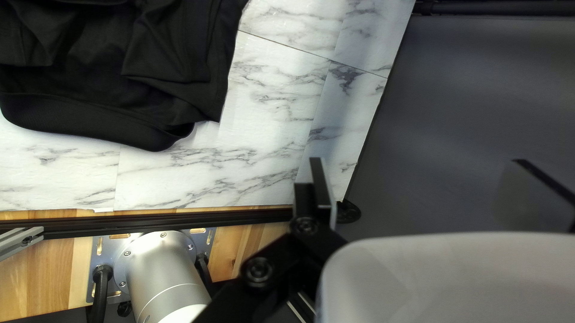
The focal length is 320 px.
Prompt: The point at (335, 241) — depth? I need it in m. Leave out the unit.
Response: 0.096

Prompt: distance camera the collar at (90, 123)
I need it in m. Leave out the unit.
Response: 0.356

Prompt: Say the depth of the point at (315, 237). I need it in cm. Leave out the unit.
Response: 9.7

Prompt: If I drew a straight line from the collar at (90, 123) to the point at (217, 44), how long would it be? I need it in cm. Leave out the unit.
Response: 18.0

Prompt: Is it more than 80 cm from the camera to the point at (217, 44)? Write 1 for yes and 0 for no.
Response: 0

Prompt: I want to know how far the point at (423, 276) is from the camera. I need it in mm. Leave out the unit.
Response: 67

